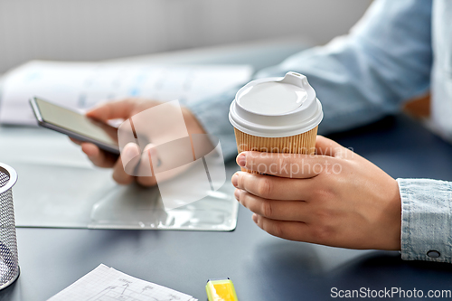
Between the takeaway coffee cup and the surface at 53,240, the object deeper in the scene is the surface at 53,240.
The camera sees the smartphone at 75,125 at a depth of 701 mm.
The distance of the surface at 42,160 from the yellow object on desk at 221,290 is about 364 mm.
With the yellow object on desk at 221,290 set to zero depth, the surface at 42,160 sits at 259 mm.
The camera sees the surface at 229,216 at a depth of 671 mm.
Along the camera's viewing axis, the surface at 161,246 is 622 mm out.
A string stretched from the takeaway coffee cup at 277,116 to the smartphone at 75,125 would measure 281 mm.
